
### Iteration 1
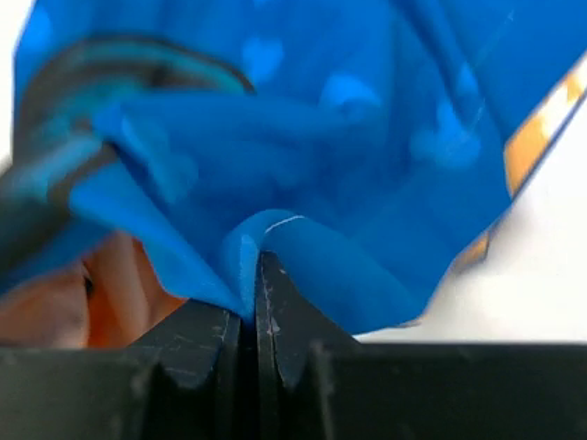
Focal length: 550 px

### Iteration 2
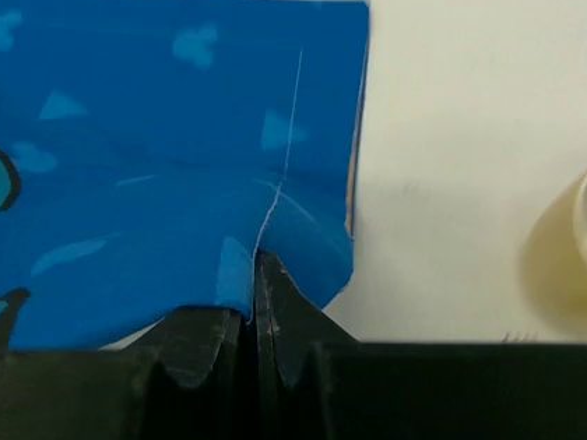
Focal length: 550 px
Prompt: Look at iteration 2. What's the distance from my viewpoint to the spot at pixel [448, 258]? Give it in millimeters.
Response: The estimated depth of the spot at pixel [448, 258] from the camera is 341mm.

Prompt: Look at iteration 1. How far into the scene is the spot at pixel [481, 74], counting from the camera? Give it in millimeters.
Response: From the lens, the spot at pixel [481, 74] is about 319mm away.

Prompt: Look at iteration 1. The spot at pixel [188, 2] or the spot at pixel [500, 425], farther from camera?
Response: Between the spot at pixel [188, 2] and the spot at pixel [500, 425], the one lying at greater depth is the spot at pixel [188, 2].

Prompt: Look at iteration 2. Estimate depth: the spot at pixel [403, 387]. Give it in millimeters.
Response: Looking through the camera, the spot at pixel [403, 387] is about 34mm away.

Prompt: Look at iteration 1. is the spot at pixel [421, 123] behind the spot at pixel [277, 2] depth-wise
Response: nope

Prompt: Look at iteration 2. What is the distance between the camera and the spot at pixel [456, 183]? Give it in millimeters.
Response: The camera depth at the spot at pixel [456, 183] is 356mm.

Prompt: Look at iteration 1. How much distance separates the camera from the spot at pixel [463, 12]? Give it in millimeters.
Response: The spot at pixel [463, 12] lies at roughly 328mm from the camera.

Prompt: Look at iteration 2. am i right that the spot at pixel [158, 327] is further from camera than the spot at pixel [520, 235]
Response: nope

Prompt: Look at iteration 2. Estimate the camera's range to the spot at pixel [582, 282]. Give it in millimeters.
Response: The depth of the spot at pixel [582, 282] is 269mm.

